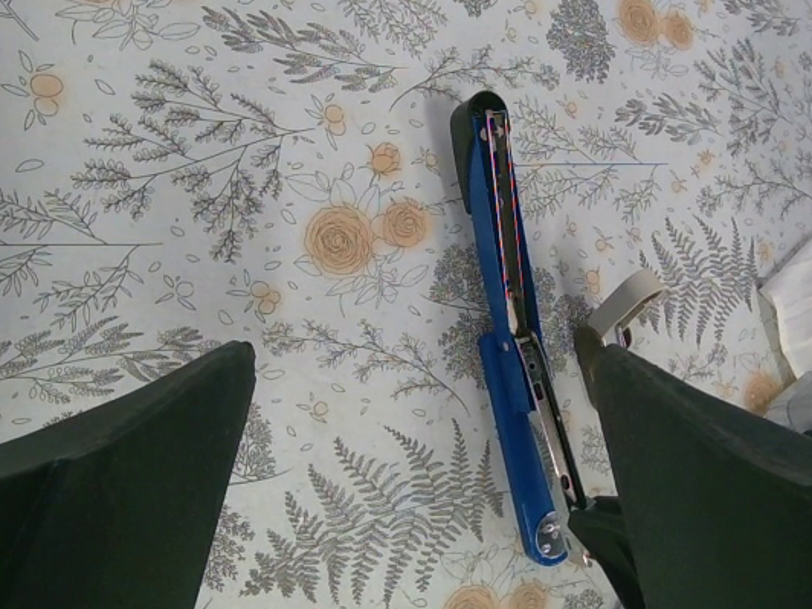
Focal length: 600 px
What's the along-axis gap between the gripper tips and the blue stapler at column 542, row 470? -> 59 mm or so.
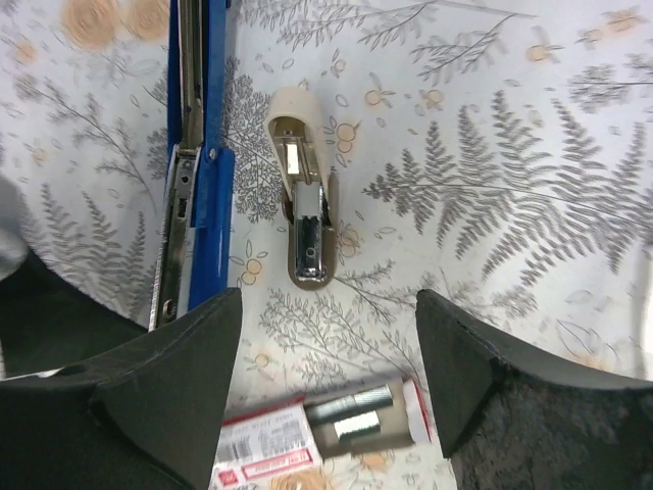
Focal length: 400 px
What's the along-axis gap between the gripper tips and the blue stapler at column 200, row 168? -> 90 mm or so.
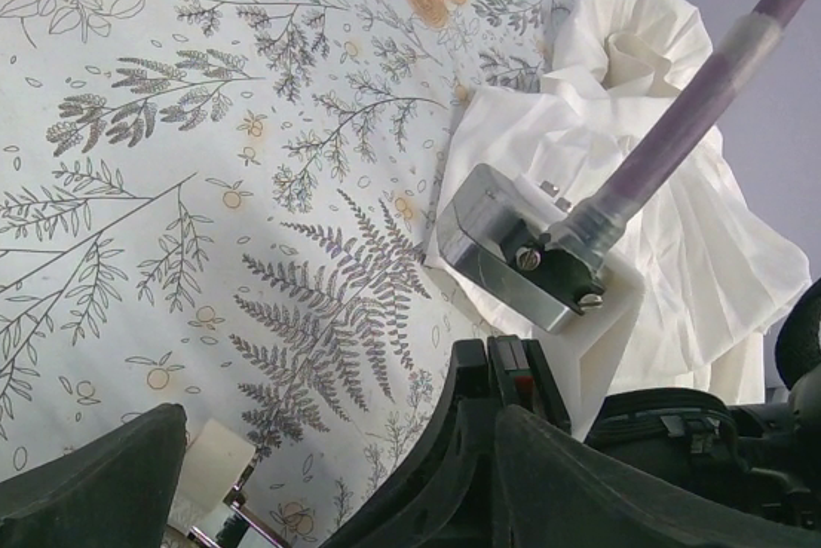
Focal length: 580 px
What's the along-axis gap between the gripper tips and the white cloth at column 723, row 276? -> 203 mm or so.
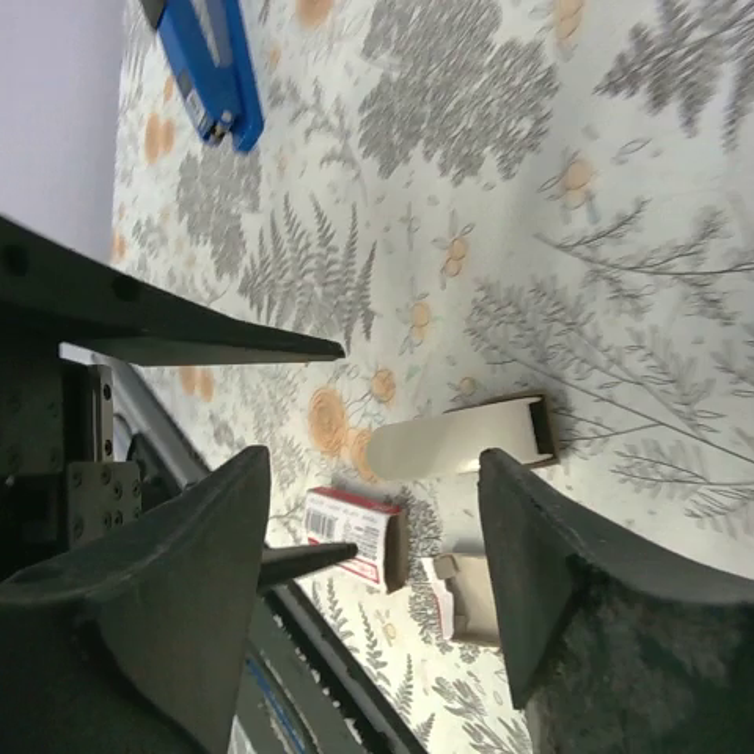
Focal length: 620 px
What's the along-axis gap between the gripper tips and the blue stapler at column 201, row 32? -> 338 mm or so.
